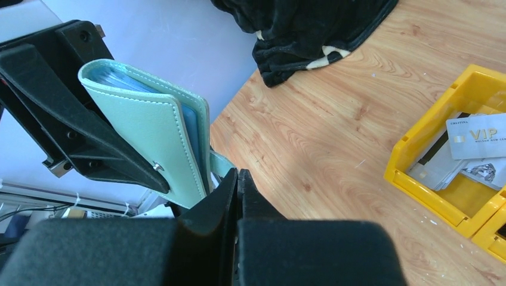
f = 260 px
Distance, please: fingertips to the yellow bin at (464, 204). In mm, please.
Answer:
Around 351 mm.
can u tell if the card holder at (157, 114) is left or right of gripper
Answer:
Left.
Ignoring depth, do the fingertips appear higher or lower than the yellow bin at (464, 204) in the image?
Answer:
Higher.
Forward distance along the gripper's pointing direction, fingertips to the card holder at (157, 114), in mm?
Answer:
Around 9 mm.
